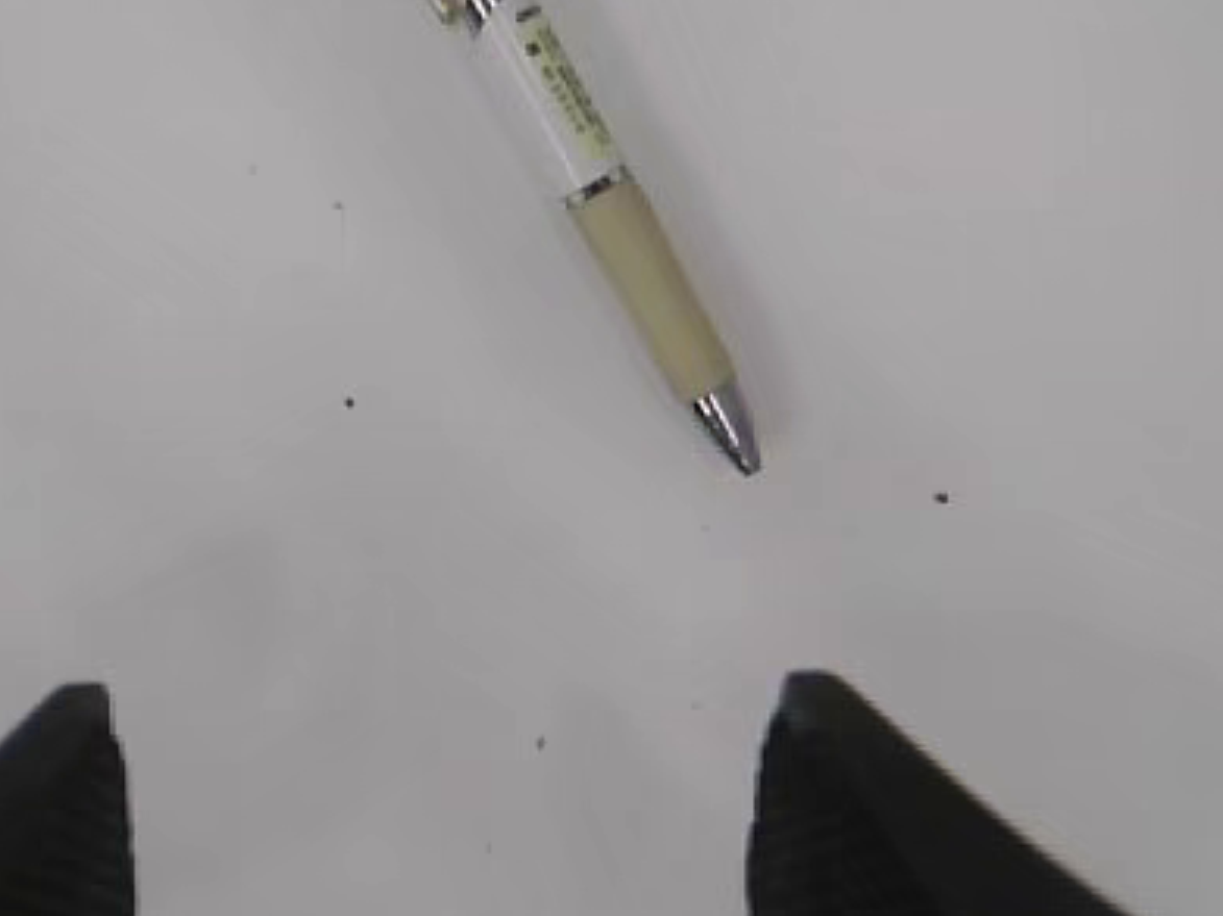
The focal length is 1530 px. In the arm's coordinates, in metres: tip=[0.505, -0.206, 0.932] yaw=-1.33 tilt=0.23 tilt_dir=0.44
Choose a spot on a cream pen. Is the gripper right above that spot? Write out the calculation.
Cream pen: pixel (533, 85)
Spot straight below the gripper: (454, 383)
Error right in the image ≈ 0.012 m
Error up in the image ≈ 0.050 m
Image right, in the arm's axes = (cos(yaw), sin(yaw)) = (cos(-1.33), sin(-1.33)) = (0.238, -0.971)
Image up, in the arm's axes = (-sin(yaw), cos(yaw)) = (0.971, 0.238)
Move = error right × image right + error up × image up = 0.012 × (0.238, -0.971) + 0.050 × (0.971, 0.238) = (0.051, 0.000) m
Goal = tip + move = (0.505, -0.206) + (0.051, 0.000) = (0.556, -0.206) m
Length of the move = √(0.051² + 0.000²) = 0.051 m
Lined up (within 0.02 m)? 0.051 ≥ 0.02, so no
